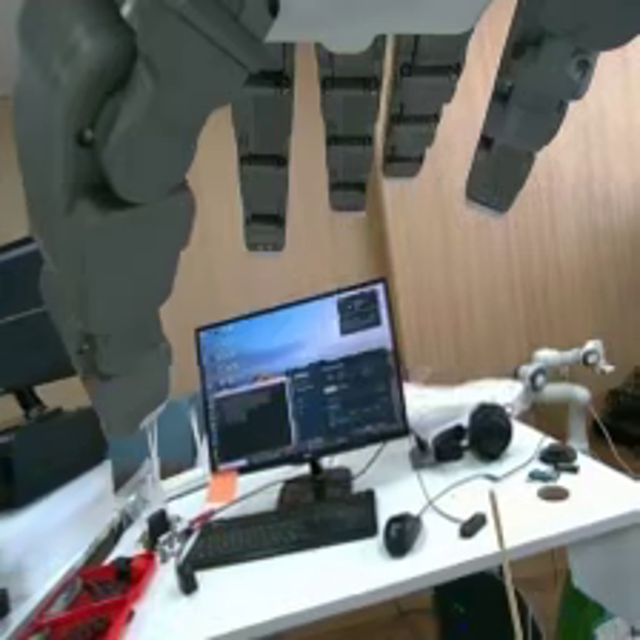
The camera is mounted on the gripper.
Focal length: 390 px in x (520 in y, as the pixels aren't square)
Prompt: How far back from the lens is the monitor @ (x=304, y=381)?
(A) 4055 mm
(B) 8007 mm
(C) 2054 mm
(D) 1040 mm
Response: D

